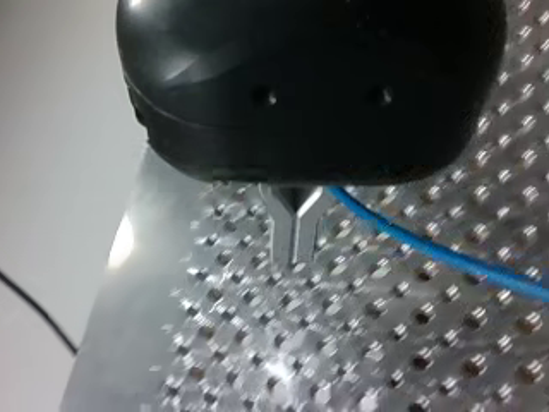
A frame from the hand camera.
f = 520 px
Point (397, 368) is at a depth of 22 cm.
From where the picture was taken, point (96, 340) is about 28 cm away.
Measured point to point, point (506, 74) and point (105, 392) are 26 cm apart.
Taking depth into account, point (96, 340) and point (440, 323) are 18 cm apart.
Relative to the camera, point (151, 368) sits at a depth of 26 cm.
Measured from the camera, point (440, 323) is 23 cm away.
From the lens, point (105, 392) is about 26 cm away.
